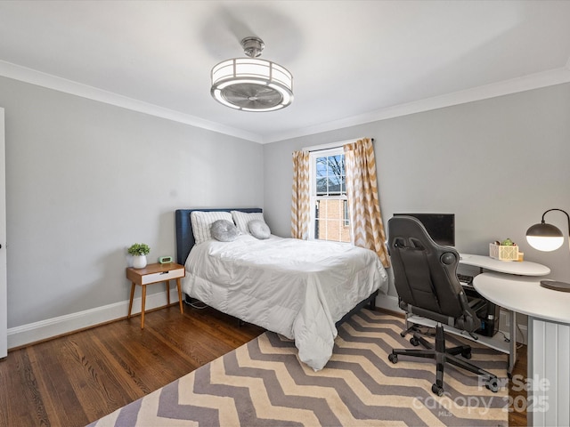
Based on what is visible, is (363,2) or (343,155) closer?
(363,2)

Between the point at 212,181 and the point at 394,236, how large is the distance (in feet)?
8.95

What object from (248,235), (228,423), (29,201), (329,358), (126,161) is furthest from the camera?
(248,235)

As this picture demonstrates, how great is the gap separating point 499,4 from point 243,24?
156 centimetres

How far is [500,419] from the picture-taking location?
4.84 ft

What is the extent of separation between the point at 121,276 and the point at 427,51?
3675 mm

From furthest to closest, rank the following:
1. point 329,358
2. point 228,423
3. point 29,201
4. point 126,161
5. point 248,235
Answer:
point 248,235 > point 126,161 > point 29,201 > point 329,358 > point 228,423

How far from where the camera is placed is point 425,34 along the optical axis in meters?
1.75

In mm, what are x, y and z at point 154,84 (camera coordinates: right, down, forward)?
(-1310, -1292, 2510)

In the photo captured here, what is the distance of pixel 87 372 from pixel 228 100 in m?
2.35

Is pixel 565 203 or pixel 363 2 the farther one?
pixel 565 203

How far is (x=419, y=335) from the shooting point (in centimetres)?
235

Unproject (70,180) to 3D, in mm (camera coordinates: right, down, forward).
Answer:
(-2143, -334, 2500)

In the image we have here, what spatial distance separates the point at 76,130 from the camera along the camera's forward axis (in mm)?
2531

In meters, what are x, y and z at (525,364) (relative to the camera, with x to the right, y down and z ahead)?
(1.90, 1.19, 1.97)

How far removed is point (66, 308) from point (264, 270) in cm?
204

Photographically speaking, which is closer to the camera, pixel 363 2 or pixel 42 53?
pixel 363 2

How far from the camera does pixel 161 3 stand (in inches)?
58.4

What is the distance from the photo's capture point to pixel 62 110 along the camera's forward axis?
2.46 m

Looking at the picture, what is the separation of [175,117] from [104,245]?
176 cm

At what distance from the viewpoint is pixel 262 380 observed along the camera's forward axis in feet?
5.94

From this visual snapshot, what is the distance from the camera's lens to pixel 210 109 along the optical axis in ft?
10.4

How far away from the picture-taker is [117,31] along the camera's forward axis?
1731mm
